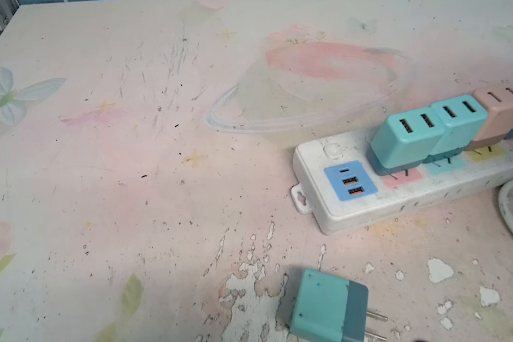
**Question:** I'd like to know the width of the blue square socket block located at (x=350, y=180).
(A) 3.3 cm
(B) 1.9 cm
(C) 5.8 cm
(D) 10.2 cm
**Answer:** (A) 3.3 cm

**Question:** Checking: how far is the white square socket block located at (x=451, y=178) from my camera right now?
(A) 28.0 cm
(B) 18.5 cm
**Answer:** (A) 28.0 cm

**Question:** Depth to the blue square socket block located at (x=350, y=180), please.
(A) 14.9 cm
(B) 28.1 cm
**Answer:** (B) 28.1 cm

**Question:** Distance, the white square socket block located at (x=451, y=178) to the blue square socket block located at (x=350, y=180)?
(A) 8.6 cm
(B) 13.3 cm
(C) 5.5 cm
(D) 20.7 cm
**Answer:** (A) 8.6 cm

